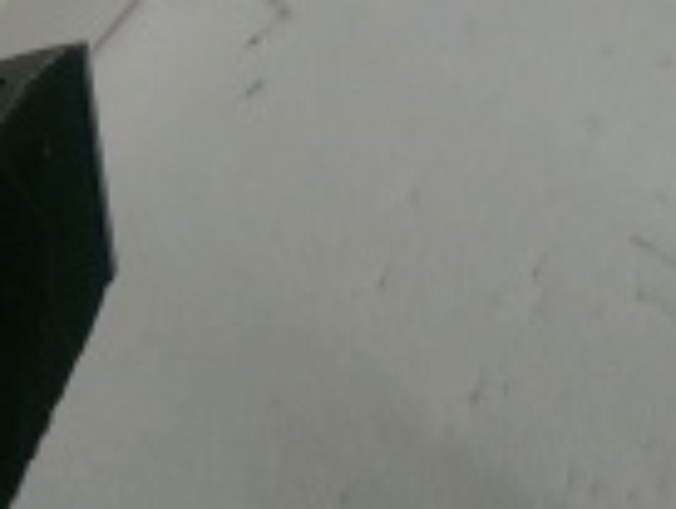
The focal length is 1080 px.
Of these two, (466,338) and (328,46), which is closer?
(466,338)

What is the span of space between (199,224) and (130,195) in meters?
0.016

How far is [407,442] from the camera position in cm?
18.4

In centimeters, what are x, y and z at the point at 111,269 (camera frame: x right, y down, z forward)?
(-2.4, 0.1, 11.9)

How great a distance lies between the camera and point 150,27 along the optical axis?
0.236 m

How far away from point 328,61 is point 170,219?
48 mm

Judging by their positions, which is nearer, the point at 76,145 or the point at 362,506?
the point at 76,145

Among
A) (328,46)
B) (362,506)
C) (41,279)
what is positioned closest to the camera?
(41,279)

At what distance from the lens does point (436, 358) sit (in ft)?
0.627

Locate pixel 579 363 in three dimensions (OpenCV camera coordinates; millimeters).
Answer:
(42, 19, 187)

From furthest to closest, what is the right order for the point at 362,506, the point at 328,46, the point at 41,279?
the point at 328,46, the point at 362,506, the point at 41,279

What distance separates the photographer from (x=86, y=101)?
111mm

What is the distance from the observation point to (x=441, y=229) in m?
0.203

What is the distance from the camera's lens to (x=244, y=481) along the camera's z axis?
18.4cm

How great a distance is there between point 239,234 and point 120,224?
24 mm

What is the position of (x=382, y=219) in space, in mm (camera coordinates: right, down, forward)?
(9, -7, 205)

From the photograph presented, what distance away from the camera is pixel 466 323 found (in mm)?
193

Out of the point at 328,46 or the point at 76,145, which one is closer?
the point at 76,145

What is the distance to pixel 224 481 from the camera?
185mm

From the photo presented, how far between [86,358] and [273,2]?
0.088m

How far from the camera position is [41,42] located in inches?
8.51

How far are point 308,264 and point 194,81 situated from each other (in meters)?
0.051

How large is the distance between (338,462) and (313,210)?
1.97 inches
